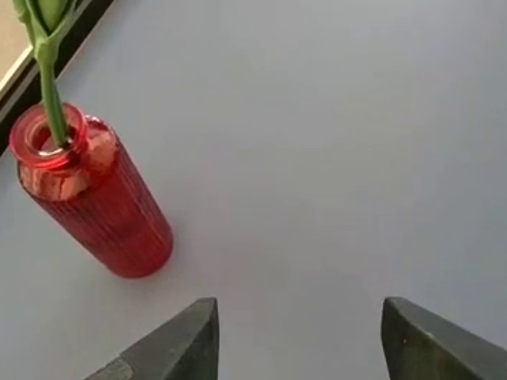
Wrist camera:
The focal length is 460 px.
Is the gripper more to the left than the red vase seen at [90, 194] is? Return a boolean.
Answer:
False
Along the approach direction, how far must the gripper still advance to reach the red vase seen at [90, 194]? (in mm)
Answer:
About 116 mm
